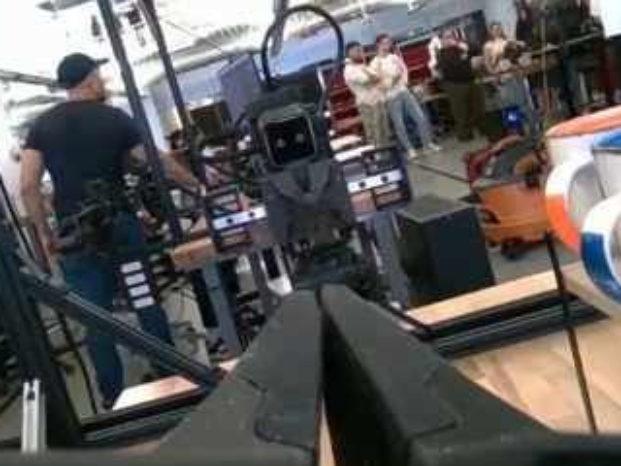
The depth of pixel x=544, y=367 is 65.7 cm.
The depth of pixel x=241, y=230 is 57.4 cm.
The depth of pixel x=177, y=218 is 246.9 cm.
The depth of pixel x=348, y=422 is 8.4 cm.
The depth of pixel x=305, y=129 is 57.1 cm.
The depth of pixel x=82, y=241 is 222.6 cm.
